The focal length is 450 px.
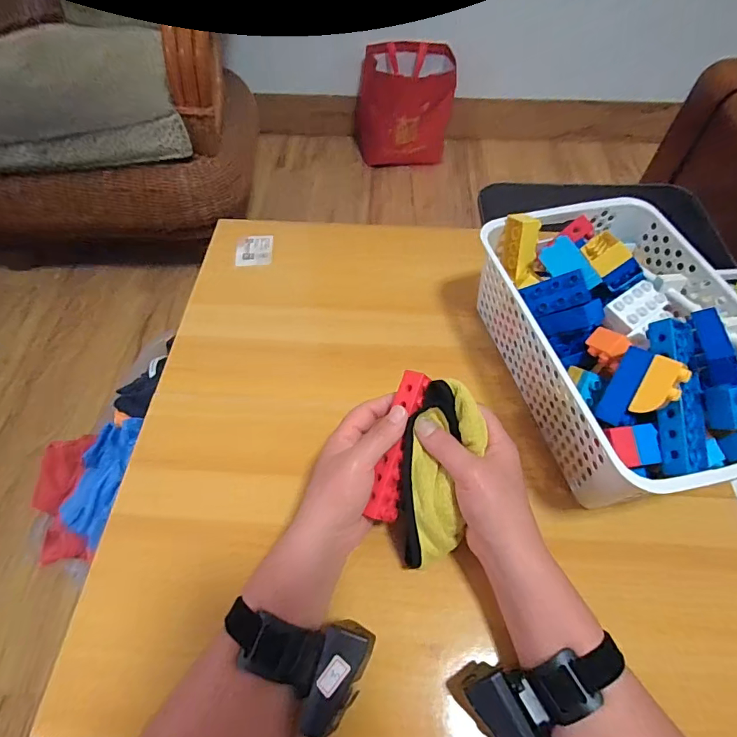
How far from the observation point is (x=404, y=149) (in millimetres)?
1530

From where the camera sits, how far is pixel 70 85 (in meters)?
1.067

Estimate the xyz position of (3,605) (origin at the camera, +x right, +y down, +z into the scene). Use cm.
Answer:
(-66.6, 43.2, 82.7)

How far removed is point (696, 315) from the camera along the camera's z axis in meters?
0.404

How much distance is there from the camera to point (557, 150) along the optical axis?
1.582m

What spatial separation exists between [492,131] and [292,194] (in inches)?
28.95

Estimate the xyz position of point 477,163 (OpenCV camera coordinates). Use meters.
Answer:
(0.400, -0.747, 1.657)

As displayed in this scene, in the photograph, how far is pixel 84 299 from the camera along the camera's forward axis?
124.3 centimetres

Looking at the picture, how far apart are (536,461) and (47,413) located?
42.15 inches

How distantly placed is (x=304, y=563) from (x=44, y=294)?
1.326 meters

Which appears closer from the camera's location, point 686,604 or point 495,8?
point 686,604

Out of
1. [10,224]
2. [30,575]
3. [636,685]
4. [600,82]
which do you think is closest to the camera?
[636,685]

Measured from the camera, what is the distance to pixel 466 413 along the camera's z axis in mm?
362

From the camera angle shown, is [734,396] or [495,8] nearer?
[734,396]

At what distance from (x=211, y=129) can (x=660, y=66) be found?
5.972 ft

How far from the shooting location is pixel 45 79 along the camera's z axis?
1073mm

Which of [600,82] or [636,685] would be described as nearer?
[636,685]

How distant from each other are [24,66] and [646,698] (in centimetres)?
158.2

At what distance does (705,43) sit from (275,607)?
89.66 inches

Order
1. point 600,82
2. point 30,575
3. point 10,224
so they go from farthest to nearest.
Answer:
point 600,82 → point 10,224 → point 30,575

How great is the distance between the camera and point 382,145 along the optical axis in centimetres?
154.7

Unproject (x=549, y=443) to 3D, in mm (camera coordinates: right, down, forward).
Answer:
(181, 75, 454)

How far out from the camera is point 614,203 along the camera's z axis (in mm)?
510
